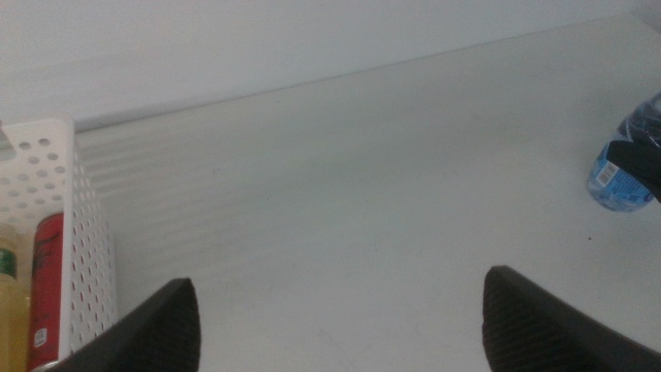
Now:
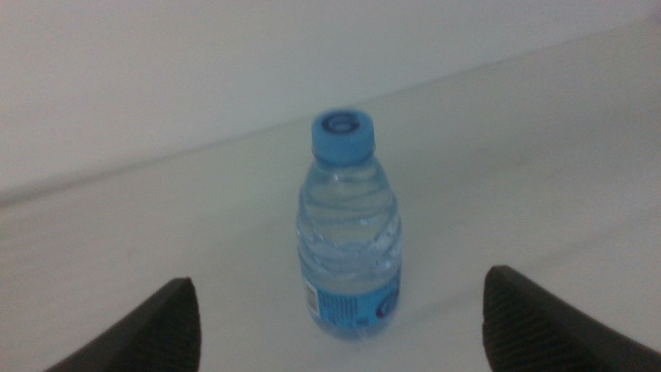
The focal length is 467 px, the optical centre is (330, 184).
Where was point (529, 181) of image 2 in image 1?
[503, 140]
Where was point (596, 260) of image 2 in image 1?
[540, 202]
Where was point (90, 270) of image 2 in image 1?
[179, 184]
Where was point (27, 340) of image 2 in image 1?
[143, 229]
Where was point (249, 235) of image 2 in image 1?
[293, 166]
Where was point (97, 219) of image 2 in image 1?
[176, 146]
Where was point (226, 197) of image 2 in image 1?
[274, 136]
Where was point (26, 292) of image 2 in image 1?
[134, 197]
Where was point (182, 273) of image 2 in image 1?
[247, 191]
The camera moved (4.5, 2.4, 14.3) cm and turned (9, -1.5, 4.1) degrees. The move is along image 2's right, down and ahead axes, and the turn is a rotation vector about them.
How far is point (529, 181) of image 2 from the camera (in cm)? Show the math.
Same point in image 1: (503, 140)
Lens distortion: small
Corrected for the turn = (503, 140) rotated by (-9, 1.5, -4.1) degrees = (515, 201)
Shift in y = 201 − 181 = 20 px
Pixels from centre = 201 − 184 = 17 px
Depth = (focal length × move down − pixels from centre × move ahead) ÷ shift = (467 × 2.4 − 17 × 14.3) ÷ 20 = (1120.8 − 243.1) ÷ 20 = 877.7 ÷ 20 = 43.9 cm
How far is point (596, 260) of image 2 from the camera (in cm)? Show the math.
Same point in image 1: (540, 202)
Lens distortion: small
Corrected for the turn = (540, 202) rotated by (-9, 1.5, -4.1) degrees = (562, 261)
Shift in x = 562 − 596 = -34 px
Pixels from centre = 562 − 330 = 232 px
Depth = (focal length × move right − pixels from centre × move ahead) ÷ shift = (467 × 4.5 − 232 × 14.3) ÷ (-34) = (2101.5 − 3317.6) ÷ (-34) = -1216.1 ÷ (-34) = 35.8 cm
